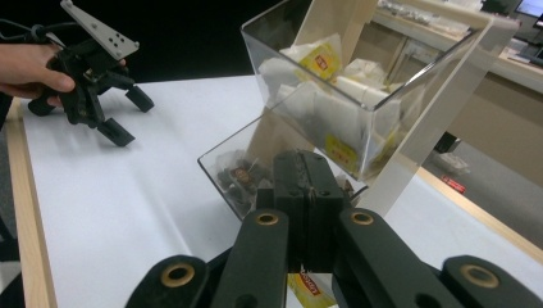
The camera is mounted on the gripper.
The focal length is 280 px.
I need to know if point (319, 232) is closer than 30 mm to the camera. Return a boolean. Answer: false
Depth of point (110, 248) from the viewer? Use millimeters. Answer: 261
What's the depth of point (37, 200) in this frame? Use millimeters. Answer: 286
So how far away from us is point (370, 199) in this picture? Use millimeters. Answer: 230
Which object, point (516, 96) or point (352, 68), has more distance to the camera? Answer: point (516, 96)
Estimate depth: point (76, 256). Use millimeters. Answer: 249
